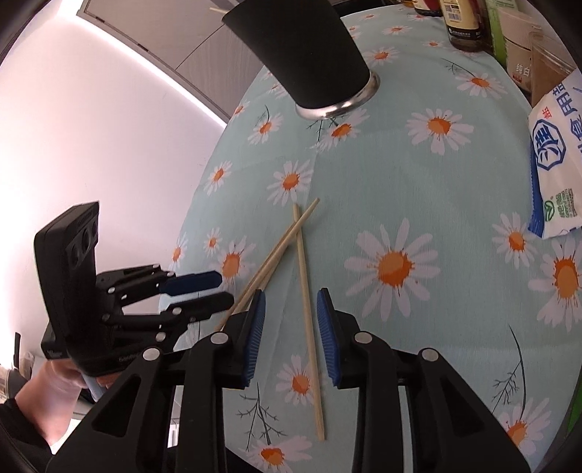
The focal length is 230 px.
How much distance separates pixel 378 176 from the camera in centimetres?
16.8

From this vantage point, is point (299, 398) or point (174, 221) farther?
point (174, 221)

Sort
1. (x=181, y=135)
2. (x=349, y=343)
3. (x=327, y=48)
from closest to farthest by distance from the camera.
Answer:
(x=349, y=343)
(x=327, y=48)
(x=181, y=135)

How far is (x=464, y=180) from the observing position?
124 millimetres

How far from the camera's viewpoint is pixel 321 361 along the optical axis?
137mm

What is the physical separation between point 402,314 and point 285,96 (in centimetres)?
34.2

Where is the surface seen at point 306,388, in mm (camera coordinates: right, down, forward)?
(11, 107, 133)

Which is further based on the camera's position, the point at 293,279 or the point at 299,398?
the point at 293,279

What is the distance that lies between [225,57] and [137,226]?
1.17 metres

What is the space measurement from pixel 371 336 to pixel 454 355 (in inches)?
2.84

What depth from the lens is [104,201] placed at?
0.97 meters

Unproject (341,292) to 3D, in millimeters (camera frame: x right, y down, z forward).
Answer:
(35, 38, 150)

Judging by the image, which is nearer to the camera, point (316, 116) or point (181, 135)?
point (316, 116)

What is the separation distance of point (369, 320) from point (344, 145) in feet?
0.51

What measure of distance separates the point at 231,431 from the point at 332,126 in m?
0.32

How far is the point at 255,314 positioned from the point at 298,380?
0.08 metres

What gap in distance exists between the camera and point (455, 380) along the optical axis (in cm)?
4.7

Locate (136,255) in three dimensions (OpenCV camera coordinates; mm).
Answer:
(-955, 112, 1163)

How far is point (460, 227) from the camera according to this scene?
0.385 ft

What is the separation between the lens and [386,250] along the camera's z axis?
143mm

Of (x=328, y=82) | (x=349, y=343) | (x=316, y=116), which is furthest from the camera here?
(x=316, y=116)

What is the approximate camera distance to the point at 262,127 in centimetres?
30.7

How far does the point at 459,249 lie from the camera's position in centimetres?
11.3
